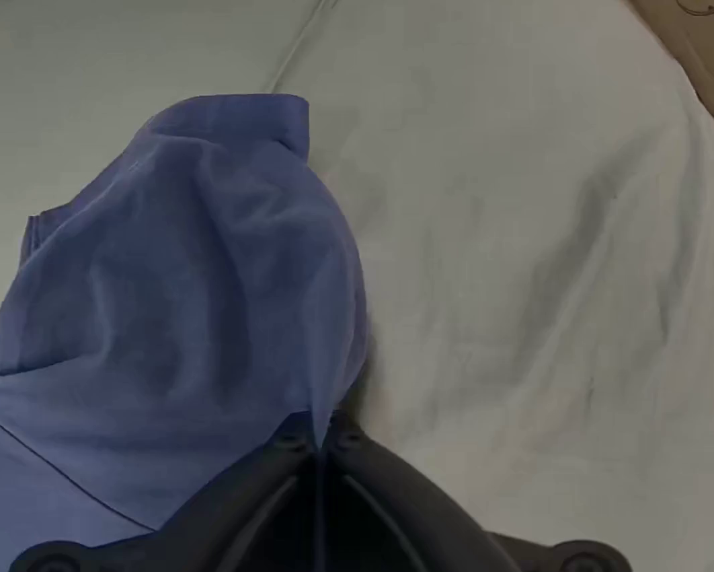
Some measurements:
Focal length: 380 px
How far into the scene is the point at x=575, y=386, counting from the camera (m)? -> 0.135
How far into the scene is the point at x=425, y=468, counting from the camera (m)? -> 0.120
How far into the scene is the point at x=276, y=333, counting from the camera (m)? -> 0.129
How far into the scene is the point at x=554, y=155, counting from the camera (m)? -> 0.175
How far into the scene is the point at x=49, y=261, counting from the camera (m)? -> 0.121
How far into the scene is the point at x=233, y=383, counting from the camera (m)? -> 0.124
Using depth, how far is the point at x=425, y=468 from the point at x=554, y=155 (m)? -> 0.160
